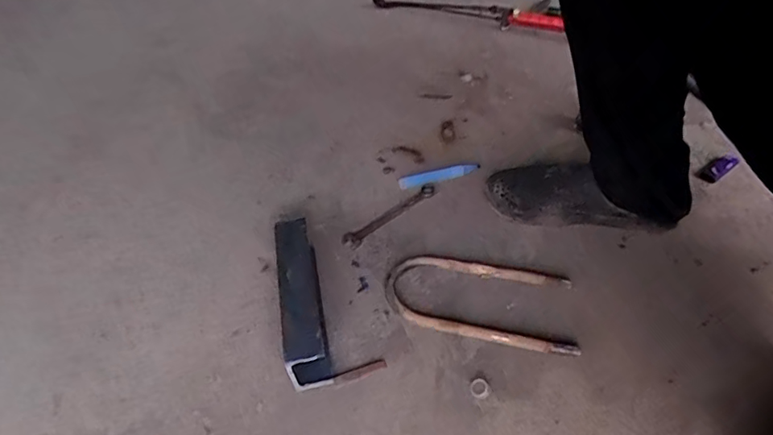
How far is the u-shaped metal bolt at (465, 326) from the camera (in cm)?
62.8
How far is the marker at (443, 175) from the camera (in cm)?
79.6
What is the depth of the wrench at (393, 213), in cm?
74.2
